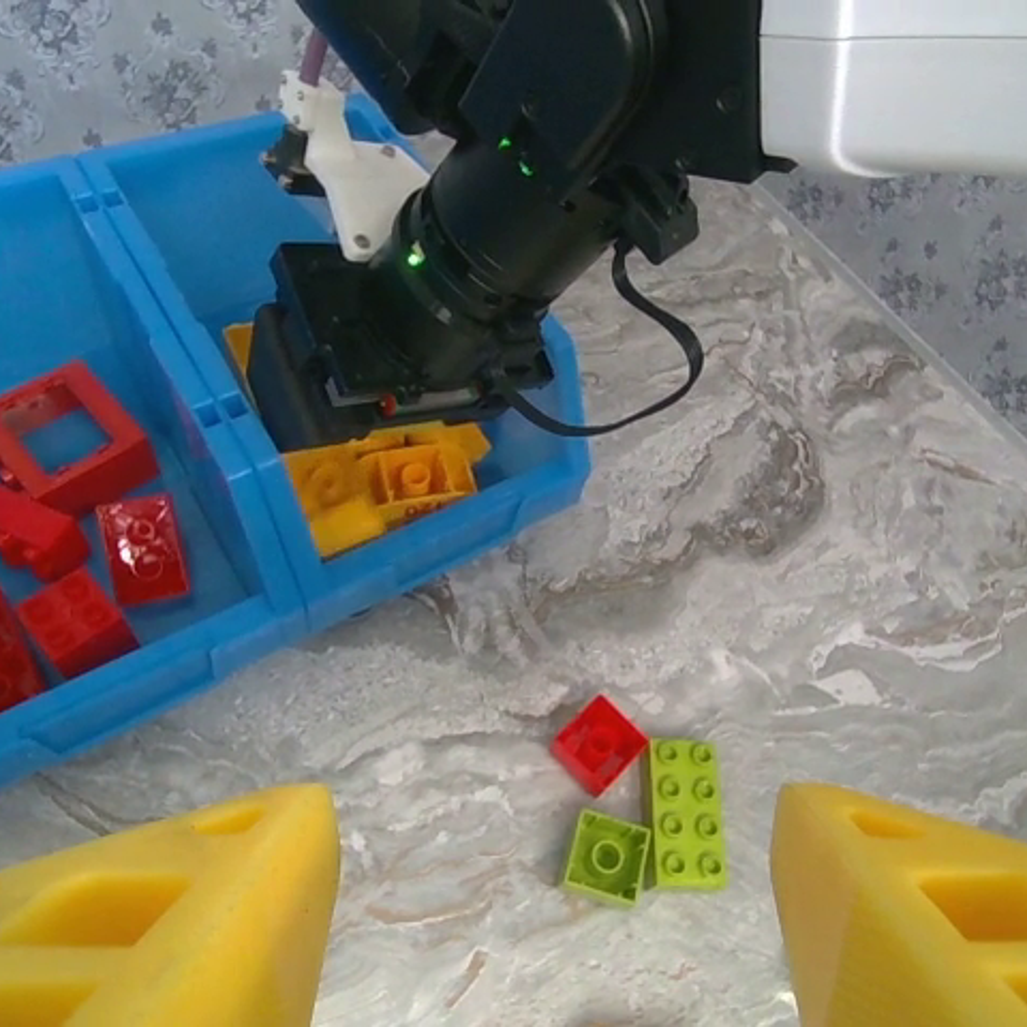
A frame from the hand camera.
For the blue bin at (112,257) versus the green brick at (683,790) in the camera frame, the vertical direction is up.
to get centred horizontally in the frame, the blue bin at (112,257) needs to go right.
To be horizontally centred in the photo, the green brick at (683,790) would need to move left.
